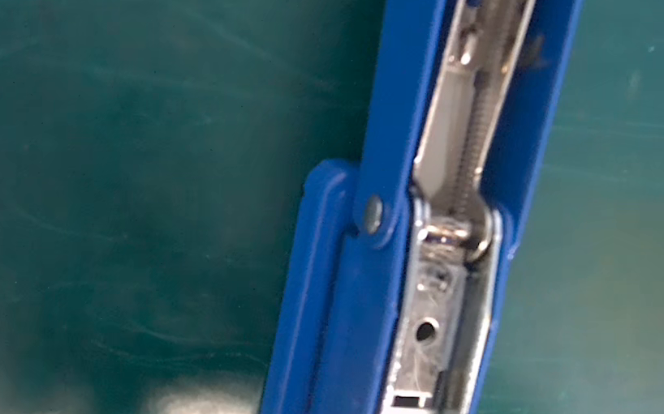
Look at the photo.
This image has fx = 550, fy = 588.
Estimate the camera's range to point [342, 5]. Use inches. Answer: 4in
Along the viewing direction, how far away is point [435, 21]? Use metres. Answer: 0.08m
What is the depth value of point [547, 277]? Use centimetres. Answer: 13cm
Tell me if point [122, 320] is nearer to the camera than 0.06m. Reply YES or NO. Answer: NO
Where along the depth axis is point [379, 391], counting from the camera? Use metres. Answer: 0.09m
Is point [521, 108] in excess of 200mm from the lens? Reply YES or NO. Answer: NO
